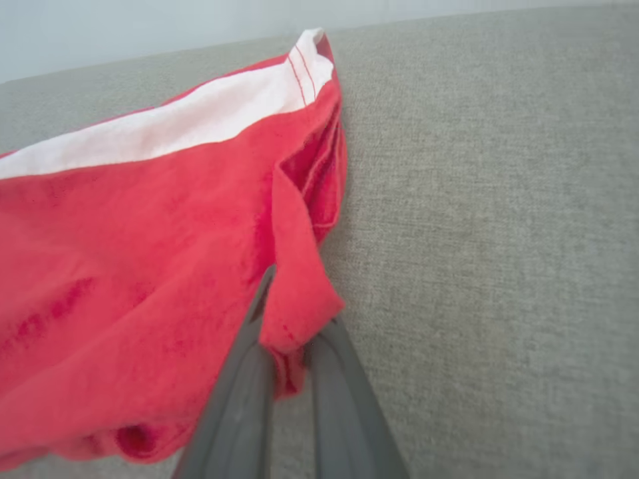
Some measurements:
What's the difference between how far the point at (549,32) is and how far the point at (395,323) is from the camera (centimeters)? Just the number.
5.6
Depth to the point at (397,350), please. Answer in centimeters. Just the number.
9.1
Compare the point at (509,326) with the point at (506,200): which one is closer to the camera?
point at (509,326)
The point at (508,52): less than 30 cm from camera?
Yep.
Can you measure the point at (509,326) to the point at (549,32) (centimeters)? Just the number.
14.2
